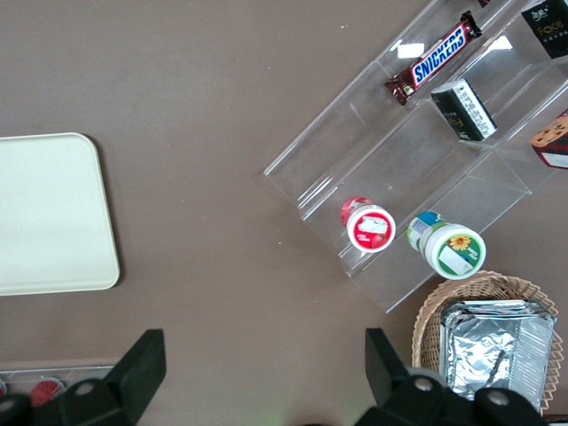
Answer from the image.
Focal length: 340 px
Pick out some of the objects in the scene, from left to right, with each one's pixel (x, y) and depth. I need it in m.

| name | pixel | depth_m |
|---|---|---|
| white tray | [56, 232] | 0.576 |
| red white plastic jar | [370, 227] | 0.397 |
| brown candy bar | [405, 83] | 0.483 |
| green white plastic jar | [454, 251] | 0.335 |
| black box | [457, 100] | 0.391 |
| brown wicker basket | [485, 285] | 0.570 |
| silver foil package | [499, 343] | 0.563 |

